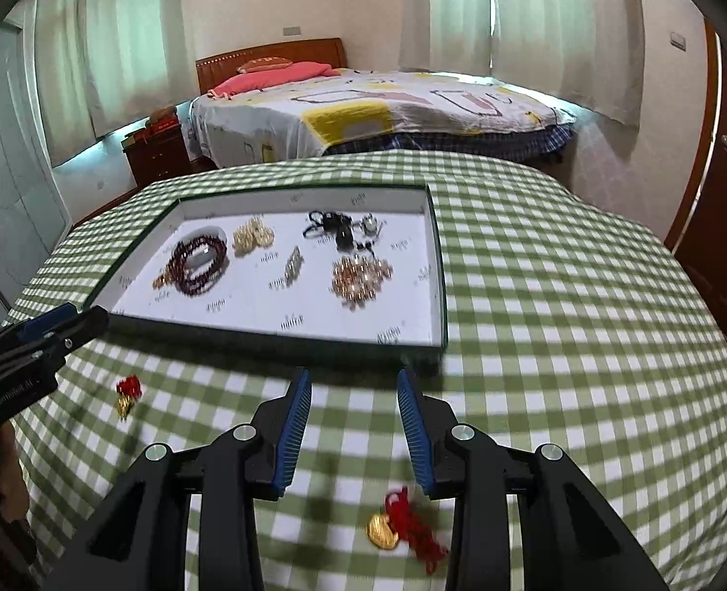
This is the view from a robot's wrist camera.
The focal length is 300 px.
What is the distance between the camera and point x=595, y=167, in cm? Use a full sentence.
The z-distance from the camera to point x=595, y=167 is 111.1 centimetres.
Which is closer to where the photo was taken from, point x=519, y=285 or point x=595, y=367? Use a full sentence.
Out of point x=519, y=285 and point x=595, y=367, closest to the camera is point x=595, y=367.
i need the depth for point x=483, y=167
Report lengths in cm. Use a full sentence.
Point x=483, y=167 is at a depth of 47.9 centimetres.
